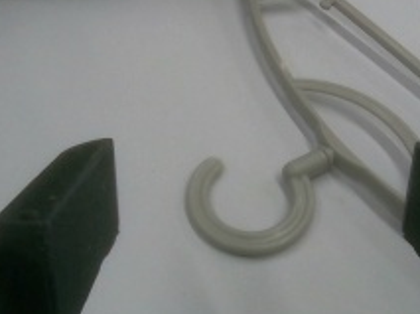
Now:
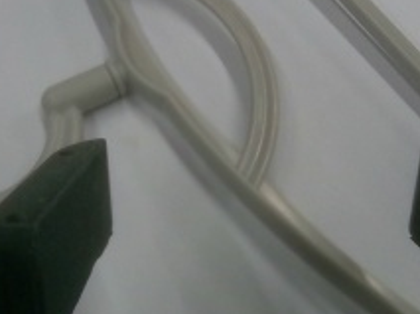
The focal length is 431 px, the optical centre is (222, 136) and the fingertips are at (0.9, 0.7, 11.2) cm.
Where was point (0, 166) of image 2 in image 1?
[262, 213]
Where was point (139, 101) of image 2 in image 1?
[338, 174]
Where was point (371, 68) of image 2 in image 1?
out of view
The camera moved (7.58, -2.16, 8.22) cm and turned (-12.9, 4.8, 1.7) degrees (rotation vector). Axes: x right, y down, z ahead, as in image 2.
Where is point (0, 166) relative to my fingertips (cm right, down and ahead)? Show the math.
In image 1: (262, 213)
Lens distortion: small
With the camera's turn undone = (262, 213) rotated by (12.9, -4.8, -1.7) degrees = (226, 114)
Disparity in x = 226 − 0 = 226 px
Pixels from centre = 226 − 222 = 4 px
Depth = (focal length × move right − pixels from centre × move ahead) ÷ disparity = (431 × 7.58 − 4 × 8.22) ÷ 226 = (3266.98 − 32.88) ÷ 226 = 3234.1 ÷ 226 = 14.3 cm
Right of the camera = (x − centre x) × depth ÷ focal length = (0 − 222) × 14.3 ÷ 431 = -7.4 cm
Down from the camera = (y − centre y) × depth ÷ focal length = (166 − 136) × 14.3 ÷ 431 = 1.0 cm
Offset = (right, down, depth) − fingertips = (-7.4, 1.0, 14.3) − (0.9, 0.7, 11.2) = (-8.3, 0.3, 3.1) cm
If I closed now, would that point be between the fingertips? no
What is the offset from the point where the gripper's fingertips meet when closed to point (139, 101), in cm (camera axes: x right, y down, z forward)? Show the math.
In image 1: (338, 174)
Lens distortion: small
With the camera's turn undone = (338, 174) rotated by (12.9, -4.8, -1.7) degrees = (300, 74)
Disparity in x = 300 − 139 = 161 px
Pixels from centre = 300 − 222 = 78 px
Depth = (focal length × move right − pixels from centre × move ahead) ÷ disparity = (431 × 7.58 − 78 × 8.22) ÷ 161 = (3266.98 − 641.16) ÷ 161 = 2625.82 ÷ 161 = 16.3 cm
Right of the camera = (x − centre x) × depth ÷ focal length = (139 − 222) × 16.3 ÷ 431 = -3.1 cm
Down from the camera = (y − centre y) × depth ÷ focal length = (101 − 136) × 16.3 ÷ 431 = -1.3 cm
Offset = (right, down, depth) − fingertips = (-3.1, -1.3, 16.3) − (0.9, 0.7, 11.2) = (-4.0, -2.0, 5.1) cm
If I closed now, would that point be between the fingertips? no
